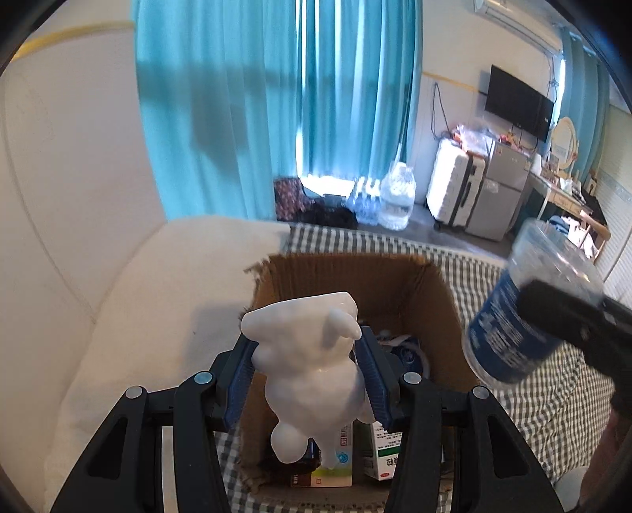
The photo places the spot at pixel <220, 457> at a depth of 22.5 centimeters.
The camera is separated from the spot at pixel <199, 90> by 56.3 centimeters.
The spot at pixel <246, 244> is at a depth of 50.7 centimeters.
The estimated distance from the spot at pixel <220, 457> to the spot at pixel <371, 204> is 157.8 centimeters.
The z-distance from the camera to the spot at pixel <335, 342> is 8.8 centimeters.
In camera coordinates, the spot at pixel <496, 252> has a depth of 148.3 centimeters.
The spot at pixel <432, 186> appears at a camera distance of 168.7 centimeters.
